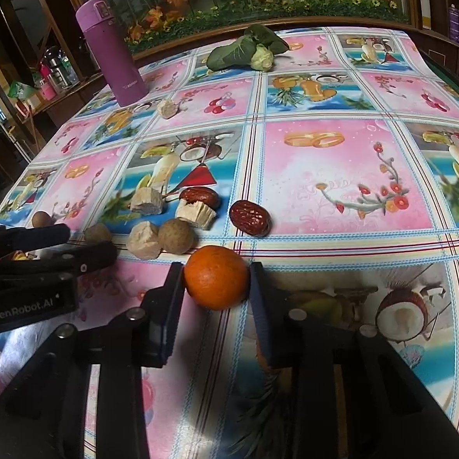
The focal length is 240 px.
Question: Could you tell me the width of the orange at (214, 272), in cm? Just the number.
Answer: 3.0

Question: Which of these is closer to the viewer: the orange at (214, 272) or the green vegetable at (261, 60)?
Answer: orange

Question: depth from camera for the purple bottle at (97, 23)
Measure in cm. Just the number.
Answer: 26.6

